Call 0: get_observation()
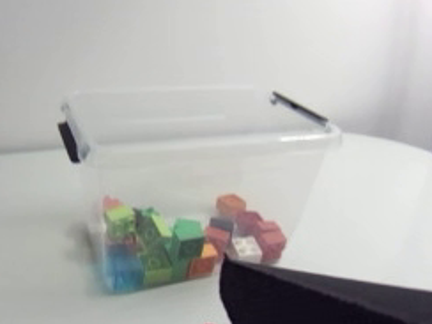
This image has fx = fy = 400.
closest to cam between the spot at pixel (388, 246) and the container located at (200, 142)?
The closer one is the container located at (200, 142).
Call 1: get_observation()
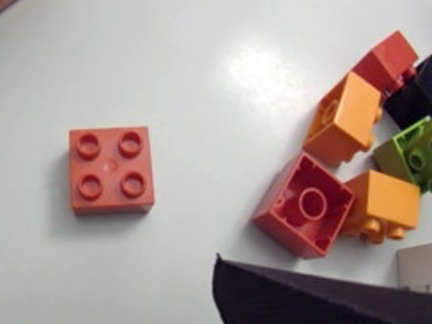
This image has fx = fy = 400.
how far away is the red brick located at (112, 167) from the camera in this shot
I'd say 14.9 cm.
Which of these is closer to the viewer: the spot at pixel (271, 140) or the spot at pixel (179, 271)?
The spot at pixel (179, 271) is in front.
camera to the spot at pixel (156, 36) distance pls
Approximately 19.2 cm.
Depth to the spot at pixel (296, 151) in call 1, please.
Maybe 19.3 cm.
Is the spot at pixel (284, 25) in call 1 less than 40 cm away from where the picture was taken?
Yes.
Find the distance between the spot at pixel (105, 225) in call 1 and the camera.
15.9 cm.
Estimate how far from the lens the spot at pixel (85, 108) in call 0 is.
That's 45.7 cm.
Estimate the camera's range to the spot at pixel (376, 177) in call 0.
The spot at pixel (376, 177) in call 0 sits about 79.8 cm away.
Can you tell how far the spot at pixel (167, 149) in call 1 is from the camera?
That's 17.6 cm.
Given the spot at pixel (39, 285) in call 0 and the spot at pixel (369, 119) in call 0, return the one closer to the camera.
The spot at pixel (39, 285) in call 0, I think.
